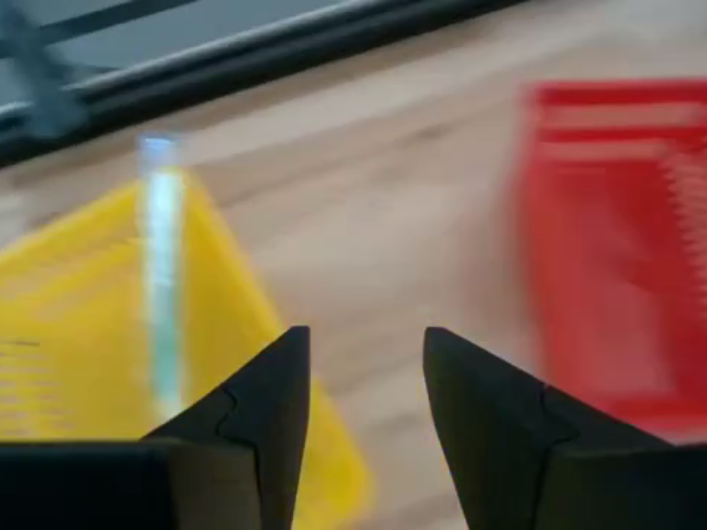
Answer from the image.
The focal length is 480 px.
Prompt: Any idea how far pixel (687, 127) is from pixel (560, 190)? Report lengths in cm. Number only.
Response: 6.3

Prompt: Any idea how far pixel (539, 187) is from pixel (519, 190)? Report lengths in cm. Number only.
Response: 4.1

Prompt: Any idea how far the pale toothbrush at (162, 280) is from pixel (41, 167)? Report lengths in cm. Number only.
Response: 13.4

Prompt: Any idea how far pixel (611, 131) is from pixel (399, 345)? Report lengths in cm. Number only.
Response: 14.9

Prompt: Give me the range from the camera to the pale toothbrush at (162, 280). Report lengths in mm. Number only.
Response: 181

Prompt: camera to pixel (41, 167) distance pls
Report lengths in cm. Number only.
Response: 25.2

